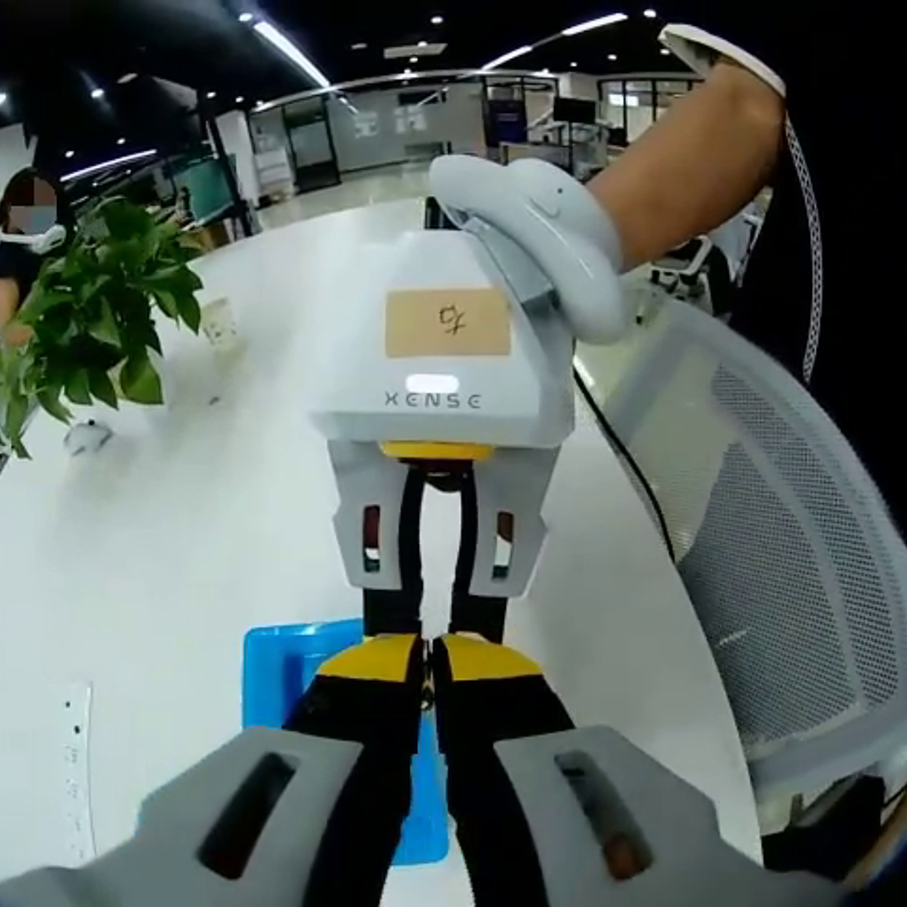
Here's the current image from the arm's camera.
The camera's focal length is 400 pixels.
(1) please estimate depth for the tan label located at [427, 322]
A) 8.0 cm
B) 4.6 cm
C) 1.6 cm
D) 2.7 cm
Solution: A
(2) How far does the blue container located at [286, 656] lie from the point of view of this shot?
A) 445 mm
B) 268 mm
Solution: B
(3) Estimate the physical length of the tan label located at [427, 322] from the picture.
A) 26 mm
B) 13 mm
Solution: A
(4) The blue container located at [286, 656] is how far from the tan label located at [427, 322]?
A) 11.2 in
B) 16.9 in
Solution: A
